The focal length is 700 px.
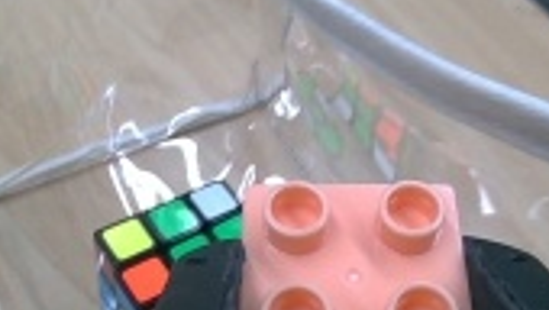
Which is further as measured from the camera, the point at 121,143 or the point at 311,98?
the point at 311,98

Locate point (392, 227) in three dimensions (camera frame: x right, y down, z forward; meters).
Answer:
(0.016, 0.010, 0.097)

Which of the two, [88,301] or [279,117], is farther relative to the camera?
[279,117]

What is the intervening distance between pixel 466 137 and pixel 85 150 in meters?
0.20

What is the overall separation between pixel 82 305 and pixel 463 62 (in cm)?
26.6

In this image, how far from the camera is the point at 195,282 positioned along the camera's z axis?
0.09 meters

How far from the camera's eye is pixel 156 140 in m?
0.36

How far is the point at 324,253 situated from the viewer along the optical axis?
10.0 centimetres

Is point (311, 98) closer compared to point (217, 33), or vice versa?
point (311, 98)

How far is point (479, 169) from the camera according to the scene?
1.228 ft

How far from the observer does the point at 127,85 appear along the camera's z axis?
0.39 metres

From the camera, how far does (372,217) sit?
107 millimetres

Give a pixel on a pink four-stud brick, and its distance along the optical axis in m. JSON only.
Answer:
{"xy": [353, 301], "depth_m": 0.094}

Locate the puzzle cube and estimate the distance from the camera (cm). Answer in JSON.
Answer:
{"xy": [159, 247], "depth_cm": 25.1}

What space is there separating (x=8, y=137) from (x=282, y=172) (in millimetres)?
137

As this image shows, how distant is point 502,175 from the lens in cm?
37.4

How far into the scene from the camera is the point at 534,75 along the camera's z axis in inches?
16.91

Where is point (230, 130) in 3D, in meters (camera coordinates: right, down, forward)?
(-0.022, -0.012, 0.371)

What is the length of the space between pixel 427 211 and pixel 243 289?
0.03 meters
